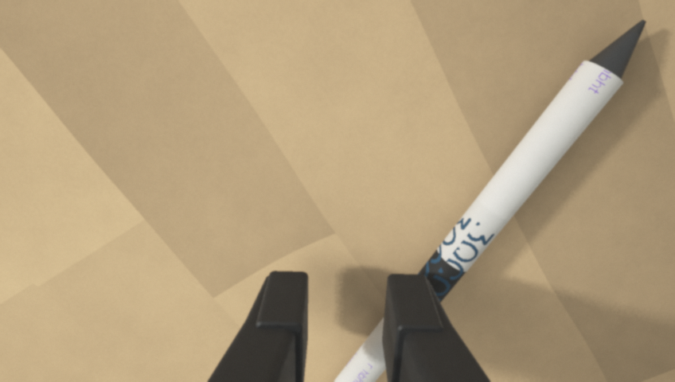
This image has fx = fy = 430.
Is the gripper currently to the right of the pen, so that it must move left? no
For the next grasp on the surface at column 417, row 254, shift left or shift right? right
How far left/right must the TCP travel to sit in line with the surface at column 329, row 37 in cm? 0.4 to the left
